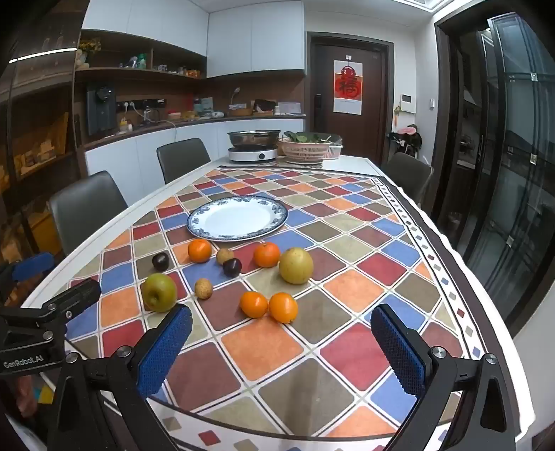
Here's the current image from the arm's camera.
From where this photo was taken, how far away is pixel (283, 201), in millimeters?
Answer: I'd estimate 565 millimeters.
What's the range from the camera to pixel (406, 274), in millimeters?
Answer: Around 304 millimeters.
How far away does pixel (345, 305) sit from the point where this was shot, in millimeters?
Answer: Approximately 258 millimeters.
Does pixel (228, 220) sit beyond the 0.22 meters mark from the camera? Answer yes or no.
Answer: yes
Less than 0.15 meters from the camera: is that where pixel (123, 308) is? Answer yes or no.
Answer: no
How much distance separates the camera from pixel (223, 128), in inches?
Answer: Depth: 82.1 inches.
